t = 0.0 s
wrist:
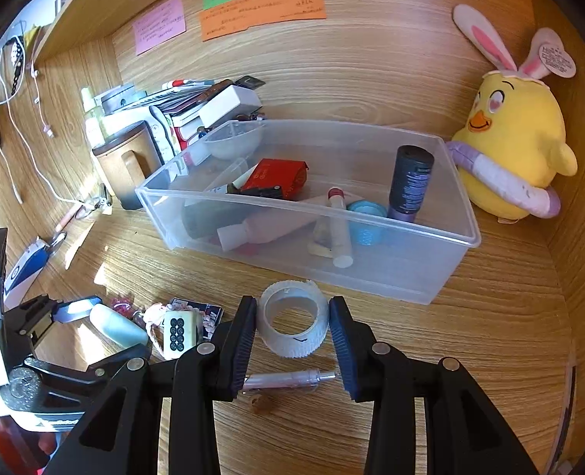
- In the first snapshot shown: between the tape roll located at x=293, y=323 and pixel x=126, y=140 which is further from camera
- I'd go with pixel x=126, y=140.
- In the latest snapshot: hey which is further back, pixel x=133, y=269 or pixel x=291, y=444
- Pixel x=133, y=269 is further away.
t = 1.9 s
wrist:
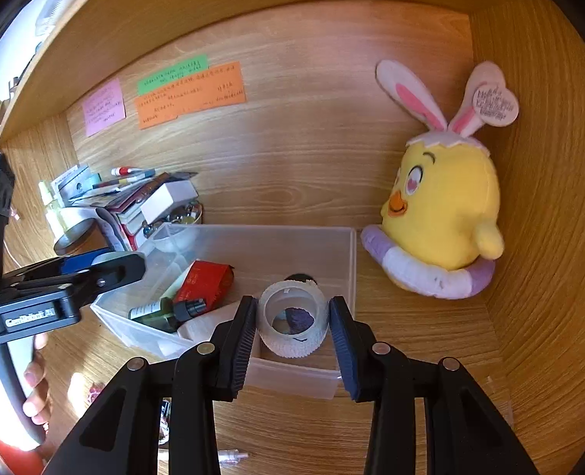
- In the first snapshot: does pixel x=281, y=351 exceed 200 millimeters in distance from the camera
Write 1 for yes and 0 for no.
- 0
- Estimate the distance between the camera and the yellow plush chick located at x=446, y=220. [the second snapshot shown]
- Somewhere near 174 millimeters.
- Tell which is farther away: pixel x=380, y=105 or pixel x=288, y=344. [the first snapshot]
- Pixel x=380, y=105.
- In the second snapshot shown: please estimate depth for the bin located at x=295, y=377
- Its depth is about 143 millimeters.
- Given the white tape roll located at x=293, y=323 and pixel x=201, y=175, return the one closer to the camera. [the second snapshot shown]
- Should be the white tape roll located at x=293, y=323.
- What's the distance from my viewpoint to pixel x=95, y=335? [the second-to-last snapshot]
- I'd say 157 millimeters.
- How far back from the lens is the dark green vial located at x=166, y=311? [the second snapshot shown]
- 217 millimeters.
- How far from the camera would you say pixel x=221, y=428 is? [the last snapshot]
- That's 153 millimeters.
